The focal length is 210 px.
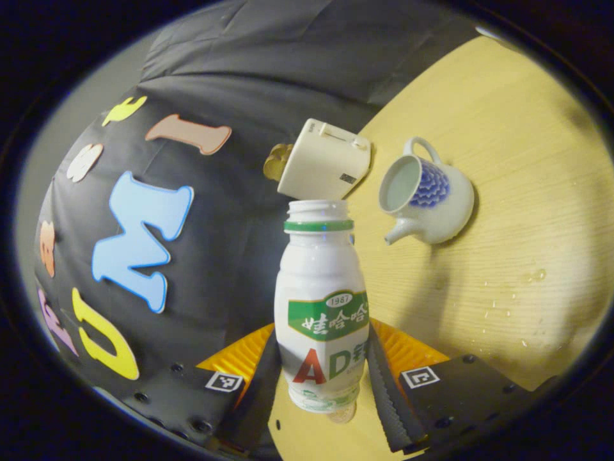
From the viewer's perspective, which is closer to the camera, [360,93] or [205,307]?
[205,307]

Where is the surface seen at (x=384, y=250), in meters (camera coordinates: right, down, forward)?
(0.104, 0.031, 0.264)

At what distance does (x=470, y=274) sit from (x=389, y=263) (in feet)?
0.414

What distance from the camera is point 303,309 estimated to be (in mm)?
90

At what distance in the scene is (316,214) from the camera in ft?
0.322

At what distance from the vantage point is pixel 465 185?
118 mm

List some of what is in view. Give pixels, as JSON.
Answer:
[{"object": "wooden table", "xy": [514, 160]}, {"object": "white water bottle", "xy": [321, 288]}]

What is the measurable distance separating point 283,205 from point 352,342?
0.531m

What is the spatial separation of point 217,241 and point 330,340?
0.484 m

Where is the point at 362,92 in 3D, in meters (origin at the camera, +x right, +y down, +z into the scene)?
(0.180, -0.545, 0.542)

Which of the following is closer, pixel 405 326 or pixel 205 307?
pixel 405 326

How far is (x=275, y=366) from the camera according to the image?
0.091 m

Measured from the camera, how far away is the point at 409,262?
0.201 m

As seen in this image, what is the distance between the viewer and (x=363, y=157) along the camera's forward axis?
0.380m

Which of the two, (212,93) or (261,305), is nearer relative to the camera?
(261,305)

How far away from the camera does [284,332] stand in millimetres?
97

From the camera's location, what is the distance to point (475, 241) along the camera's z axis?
0.122 m

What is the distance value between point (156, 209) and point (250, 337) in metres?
0.539
